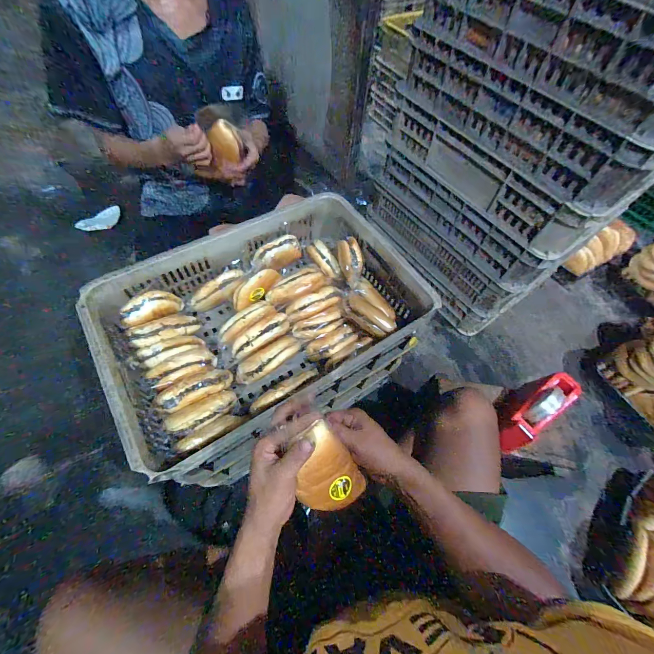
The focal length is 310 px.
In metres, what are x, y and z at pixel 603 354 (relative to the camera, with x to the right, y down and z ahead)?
(0.860, 0.085, 0.959)

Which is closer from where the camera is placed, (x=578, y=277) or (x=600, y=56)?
(x=600, y=56)

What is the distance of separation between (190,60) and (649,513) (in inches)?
59.35

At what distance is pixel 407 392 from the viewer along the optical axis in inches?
29.74

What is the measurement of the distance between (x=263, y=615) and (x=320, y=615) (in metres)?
0.067

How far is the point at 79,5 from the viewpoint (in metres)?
0.558

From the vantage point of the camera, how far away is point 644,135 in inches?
19.74

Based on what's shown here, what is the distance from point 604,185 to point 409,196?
1.645 feet

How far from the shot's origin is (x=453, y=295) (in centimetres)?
101.6

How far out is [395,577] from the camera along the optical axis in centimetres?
37.4

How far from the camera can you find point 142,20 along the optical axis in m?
0.626

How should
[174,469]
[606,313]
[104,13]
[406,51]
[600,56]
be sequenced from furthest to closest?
1. [606,313]
2. [406,51]
3. [104,13]
4. [600,56]
5. [174,469]

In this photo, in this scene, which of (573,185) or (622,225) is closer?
(573,185)

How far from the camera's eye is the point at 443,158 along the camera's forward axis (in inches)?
32.25

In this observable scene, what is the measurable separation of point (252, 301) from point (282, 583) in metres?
0.505

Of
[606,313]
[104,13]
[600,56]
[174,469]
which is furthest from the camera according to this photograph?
[606,313]

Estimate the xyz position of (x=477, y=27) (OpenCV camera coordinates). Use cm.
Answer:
(30.0, -59.6, 61.4)

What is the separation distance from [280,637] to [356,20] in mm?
1357

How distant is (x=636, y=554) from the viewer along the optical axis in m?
0.698

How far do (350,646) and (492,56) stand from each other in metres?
0.963

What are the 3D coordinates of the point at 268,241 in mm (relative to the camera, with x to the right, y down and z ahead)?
(-146, -215, 771)

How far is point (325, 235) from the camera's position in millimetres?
846

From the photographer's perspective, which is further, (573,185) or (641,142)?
(573,185)
